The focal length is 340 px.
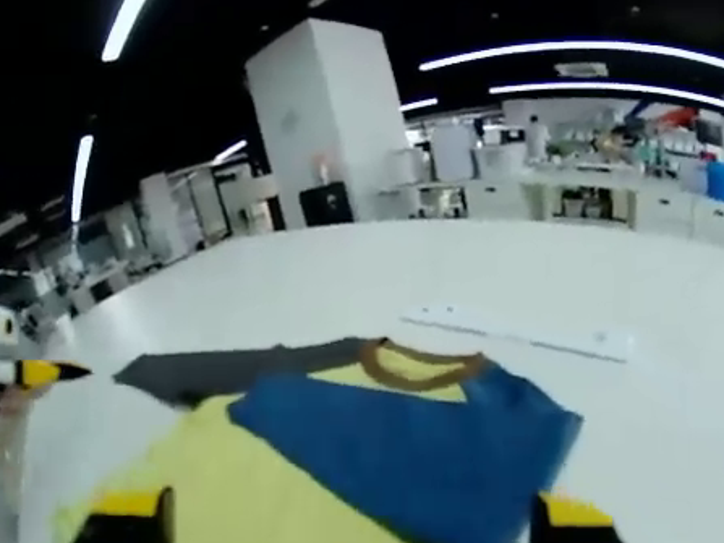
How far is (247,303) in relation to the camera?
0.670 m

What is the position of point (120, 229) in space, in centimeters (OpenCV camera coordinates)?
(-417.5, -95.3, 486.0)

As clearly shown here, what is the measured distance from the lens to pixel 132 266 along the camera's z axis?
457.8cm

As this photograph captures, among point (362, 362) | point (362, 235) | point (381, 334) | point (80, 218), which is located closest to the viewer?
point (362, 362)

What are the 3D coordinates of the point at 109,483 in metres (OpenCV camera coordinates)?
(-0.264, 0.204, 0.225)

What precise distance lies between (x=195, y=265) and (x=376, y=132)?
2269mm

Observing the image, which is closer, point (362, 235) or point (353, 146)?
point (362, 235)

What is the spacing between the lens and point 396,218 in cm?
313.5

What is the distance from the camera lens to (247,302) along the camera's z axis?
0.679m

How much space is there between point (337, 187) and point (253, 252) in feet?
5.344

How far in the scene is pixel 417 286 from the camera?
0.563 m

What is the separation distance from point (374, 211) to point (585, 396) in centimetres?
283.2

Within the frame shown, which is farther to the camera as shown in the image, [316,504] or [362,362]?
[362,362]

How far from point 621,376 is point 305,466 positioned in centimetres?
30.3

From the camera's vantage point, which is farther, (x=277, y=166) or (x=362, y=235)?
(x=277, y=166)

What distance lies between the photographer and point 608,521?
59mm

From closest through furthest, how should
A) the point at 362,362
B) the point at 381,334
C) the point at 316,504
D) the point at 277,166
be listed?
1. the point at 316,504
2. the point at 362,362
3. the point at 381,334
4. the point at 277,166

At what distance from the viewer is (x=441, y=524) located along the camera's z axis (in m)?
0.155

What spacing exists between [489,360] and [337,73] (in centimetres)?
302.7

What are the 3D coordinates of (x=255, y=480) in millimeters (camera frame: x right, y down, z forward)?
(-86, 164, 223)

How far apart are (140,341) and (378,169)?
8.944ft

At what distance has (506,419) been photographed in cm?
23.5

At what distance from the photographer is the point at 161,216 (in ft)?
16.982
